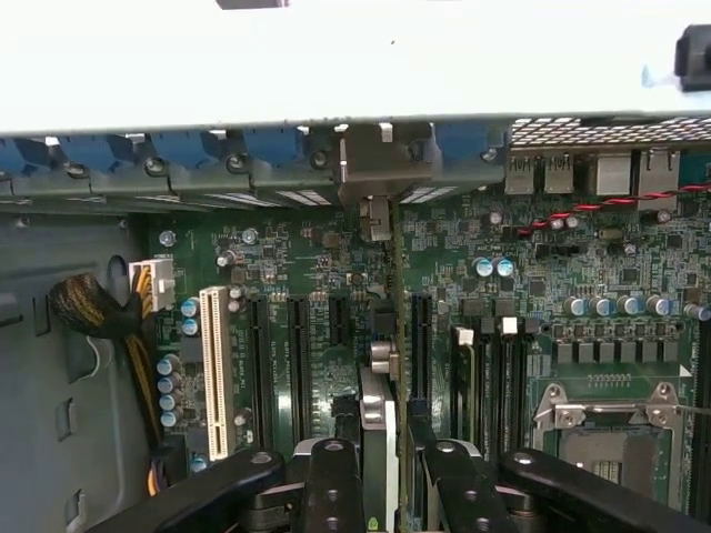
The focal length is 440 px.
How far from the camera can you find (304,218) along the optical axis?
8.46 inches

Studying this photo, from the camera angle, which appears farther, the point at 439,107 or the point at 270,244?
the point at 270,244

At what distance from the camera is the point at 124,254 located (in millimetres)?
208

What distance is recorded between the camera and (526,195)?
0.210 meters

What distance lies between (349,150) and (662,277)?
19.2 centimetres

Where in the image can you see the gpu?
[380, 439]

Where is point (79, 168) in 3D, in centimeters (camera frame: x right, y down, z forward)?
(-6.8, -2.6, 10.7)

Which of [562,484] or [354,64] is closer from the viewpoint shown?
[354,64]

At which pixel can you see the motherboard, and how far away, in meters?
(334,255), 0.216 meters

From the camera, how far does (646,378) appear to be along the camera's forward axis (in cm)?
21.9

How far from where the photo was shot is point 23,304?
0.147 metres

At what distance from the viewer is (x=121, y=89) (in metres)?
0.065

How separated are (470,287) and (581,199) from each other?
6.6 cm

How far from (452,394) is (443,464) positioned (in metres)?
0.129

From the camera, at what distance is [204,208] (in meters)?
0.194

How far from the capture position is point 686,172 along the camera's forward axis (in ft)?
0.664

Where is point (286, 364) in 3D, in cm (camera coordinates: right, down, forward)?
(-3.5, 4.7, 22.2)

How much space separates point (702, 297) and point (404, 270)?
0.485ft

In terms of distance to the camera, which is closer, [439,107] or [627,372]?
[439,107]
